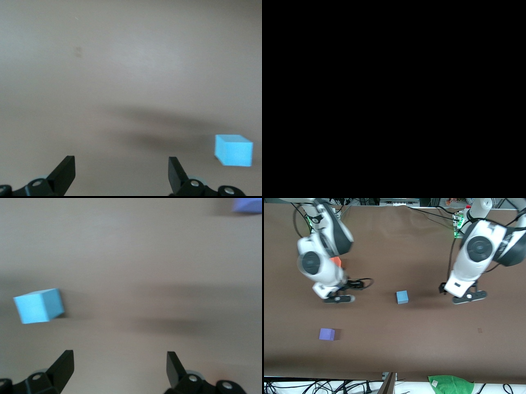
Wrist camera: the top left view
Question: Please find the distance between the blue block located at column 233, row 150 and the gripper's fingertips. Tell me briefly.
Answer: Something like 34.6 centimeters.

